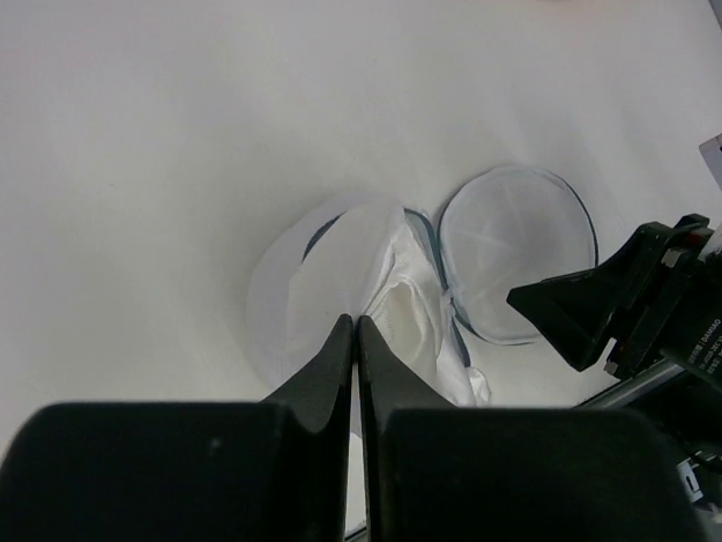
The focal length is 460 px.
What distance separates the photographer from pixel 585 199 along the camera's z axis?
1.419 feet

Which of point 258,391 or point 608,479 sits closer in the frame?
point 608,479

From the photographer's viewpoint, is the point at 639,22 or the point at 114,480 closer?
the point at 114,480

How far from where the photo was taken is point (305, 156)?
39.9cm

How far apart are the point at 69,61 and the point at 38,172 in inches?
3.81

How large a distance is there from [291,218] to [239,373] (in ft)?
0.457

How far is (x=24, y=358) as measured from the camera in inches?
14.30

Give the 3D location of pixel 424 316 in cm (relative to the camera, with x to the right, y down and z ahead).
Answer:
(2.2, 1.6, 16.1)

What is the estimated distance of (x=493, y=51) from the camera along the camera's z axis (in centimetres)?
42.6

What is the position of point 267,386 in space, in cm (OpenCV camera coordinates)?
(-8.0, 9.8, 38.6)

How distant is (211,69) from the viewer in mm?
392

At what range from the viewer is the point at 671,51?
1.485ft

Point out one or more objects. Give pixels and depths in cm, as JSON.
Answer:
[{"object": "bra", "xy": [411, 324], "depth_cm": 16.0}]

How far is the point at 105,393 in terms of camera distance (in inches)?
14.56

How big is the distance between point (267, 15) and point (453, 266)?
27.7 centimetres

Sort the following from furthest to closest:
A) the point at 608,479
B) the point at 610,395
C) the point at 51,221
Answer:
1. the point at 610,395
2. the point at 51,221
3. the point at 608,479

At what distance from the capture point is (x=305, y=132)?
40.0 centimetres

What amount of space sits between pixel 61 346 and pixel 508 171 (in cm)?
41.6
